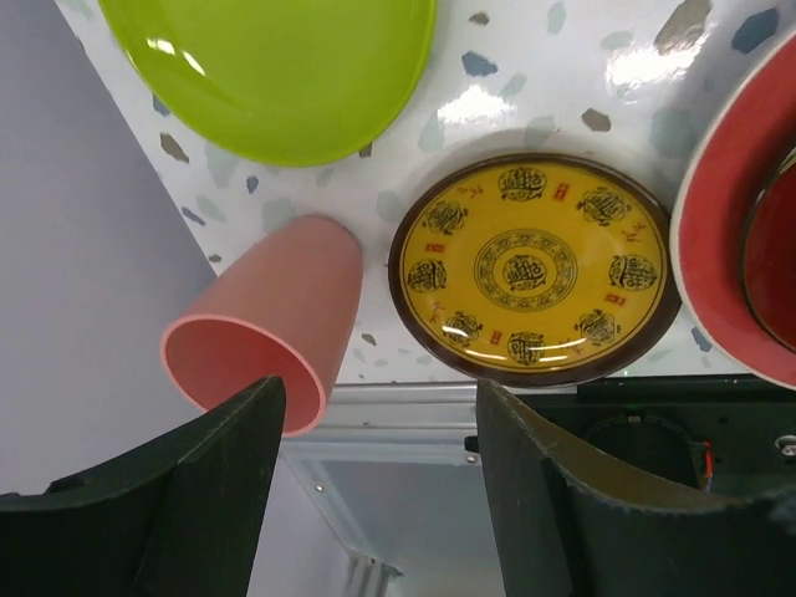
Relative to the pink cup, does the gripper go toward or away from it when sliding slightly left in the camera's view?
toward
With 12 o'clock as straight ahead, which is closer to the direction of the pink cup for a viewer at the camera looking where it looks: 3 o'clock or 9 o'clock?
9 o'clock
